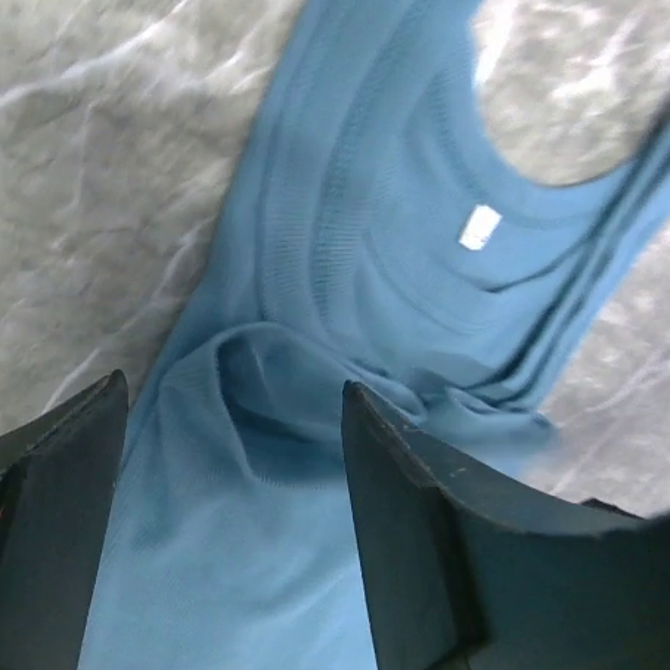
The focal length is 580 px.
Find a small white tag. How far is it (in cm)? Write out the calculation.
Pixel: (483, 222)
Endpoints: (469, 249), (490, 207)
Span in the image = √((490 - 469)² + (249 - 207)²) = 47 px
Physical span ≈ 1.8 cm
Distance = focal length × physical span / span in the image = 580 × 1.8 / 47 = 22.2 cm
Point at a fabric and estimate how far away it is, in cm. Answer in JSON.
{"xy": [344, 273], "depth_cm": 21.1}
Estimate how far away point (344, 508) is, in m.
0.227
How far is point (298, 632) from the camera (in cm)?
25.1
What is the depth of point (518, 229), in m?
0.244
